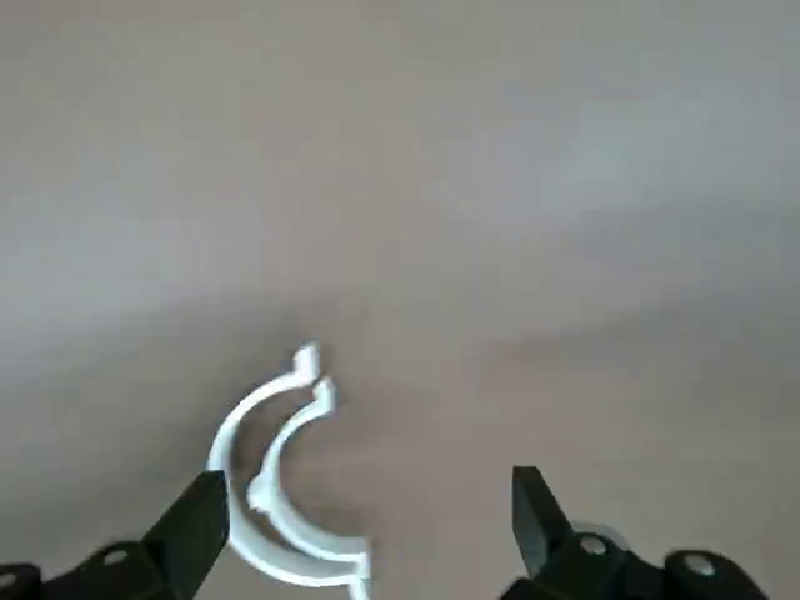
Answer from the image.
the small clamp at (274, 464) depth: 0.387 metres
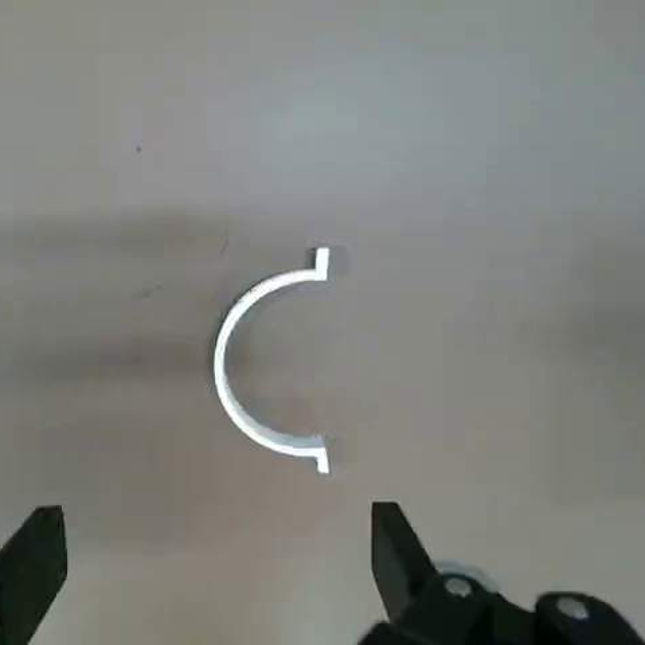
the large clamp at (222, 359) depth: 0.435 metres
